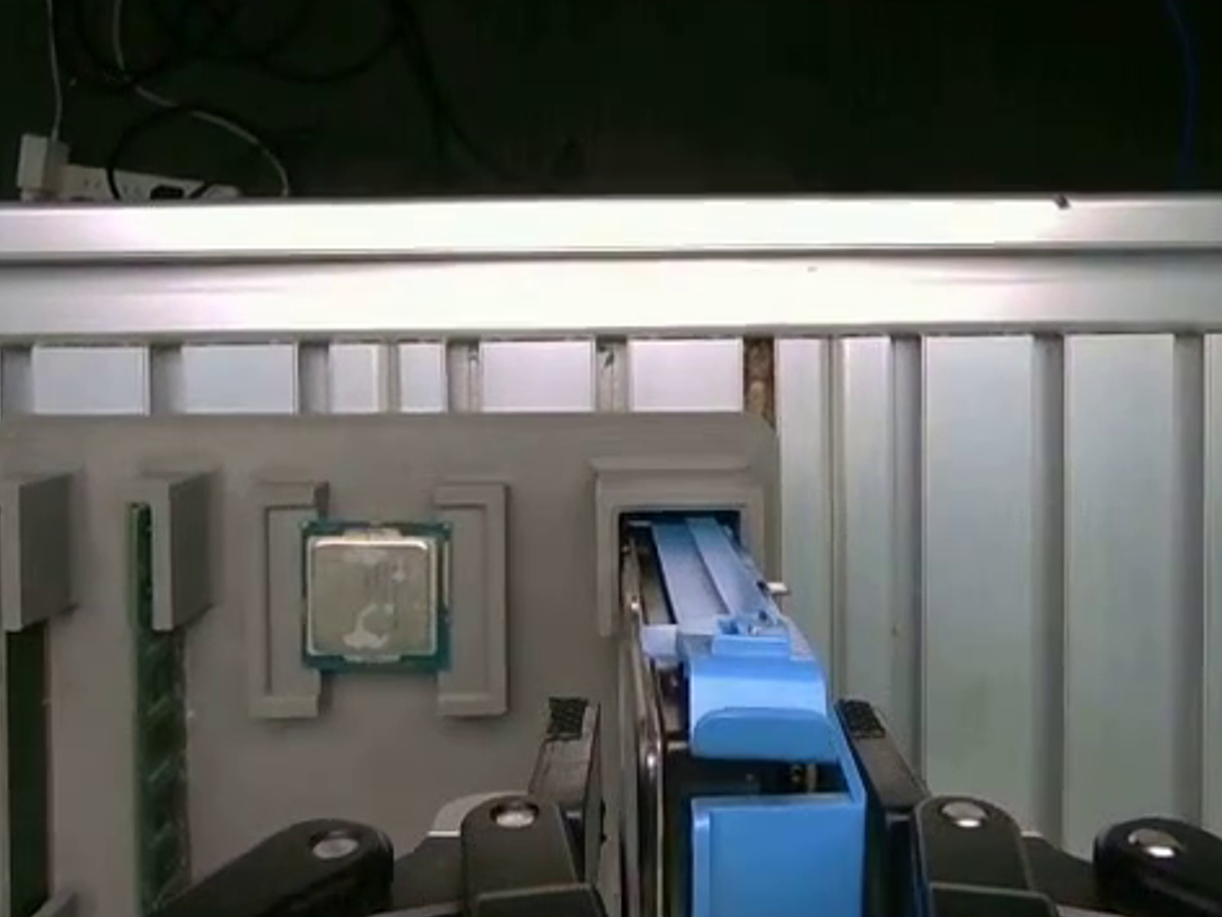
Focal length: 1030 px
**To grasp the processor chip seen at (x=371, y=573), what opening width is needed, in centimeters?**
3.4

